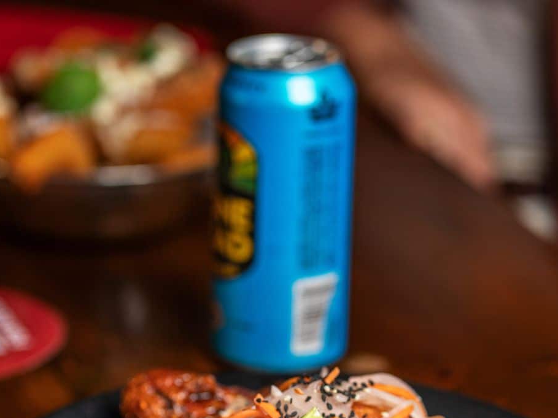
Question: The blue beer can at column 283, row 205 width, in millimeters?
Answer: 62 mm.

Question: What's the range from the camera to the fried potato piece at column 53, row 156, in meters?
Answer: 0.830 m.

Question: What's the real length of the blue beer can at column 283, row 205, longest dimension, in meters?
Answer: 0.153 m.

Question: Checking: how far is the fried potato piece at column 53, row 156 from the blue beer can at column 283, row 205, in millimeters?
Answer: 181 mm.

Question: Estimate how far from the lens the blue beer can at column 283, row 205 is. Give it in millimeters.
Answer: 704 mm.

